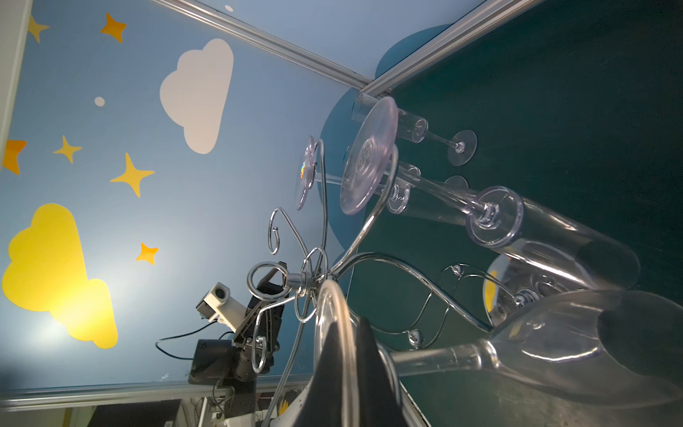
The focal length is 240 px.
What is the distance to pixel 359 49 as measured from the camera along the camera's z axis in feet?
2.212

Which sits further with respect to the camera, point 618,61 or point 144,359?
point 144,359

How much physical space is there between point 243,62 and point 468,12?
60.8 centimetres

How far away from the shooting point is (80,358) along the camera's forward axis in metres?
0.655

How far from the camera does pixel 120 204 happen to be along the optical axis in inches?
25.74

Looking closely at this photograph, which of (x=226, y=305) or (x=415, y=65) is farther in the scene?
(x=415, y=65)

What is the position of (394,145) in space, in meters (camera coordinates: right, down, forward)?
(0.030, -0.027, 0.142)

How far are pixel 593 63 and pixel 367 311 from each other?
0.673 meters

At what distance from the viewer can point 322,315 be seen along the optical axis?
10.4cm

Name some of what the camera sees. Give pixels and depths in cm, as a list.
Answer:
- bright glare (70, 310): 63.8 cm

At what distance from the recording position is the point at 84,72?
1.982 feet

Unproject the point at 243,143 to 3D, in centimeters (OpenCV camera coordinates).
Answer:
(-31.1, -15.1, 74.7)

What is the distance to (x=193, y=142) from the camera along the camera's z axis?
70.0cm

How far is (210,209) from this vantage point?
0.730 meters

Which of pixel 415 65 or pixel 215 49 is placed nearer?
pixel 415 65

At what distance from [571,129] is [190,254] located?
2.970ft

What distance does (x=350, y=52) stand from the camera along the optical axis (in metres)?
0.707

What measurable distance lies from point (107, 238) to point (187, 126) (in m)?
0.355
